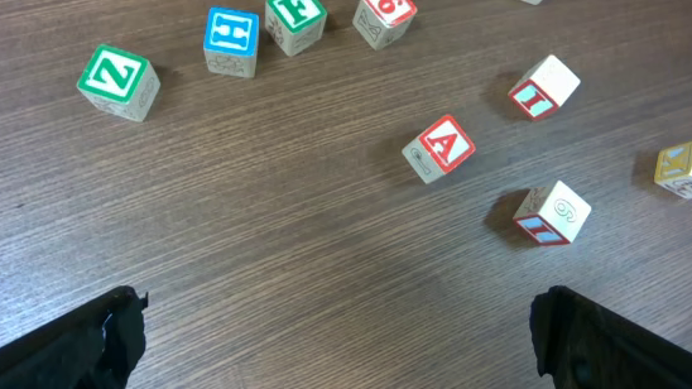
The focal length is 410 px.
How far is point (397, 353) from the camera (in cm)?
24.6
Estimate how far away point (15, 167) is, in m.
0.231
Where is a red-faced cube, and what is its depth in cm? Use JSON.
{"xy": [441, 148], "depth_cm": 25.4}
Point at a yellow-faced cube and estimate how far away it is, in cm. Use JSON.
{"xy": [691, 167], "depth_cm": 29.0}
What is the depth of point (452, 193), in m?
0.280
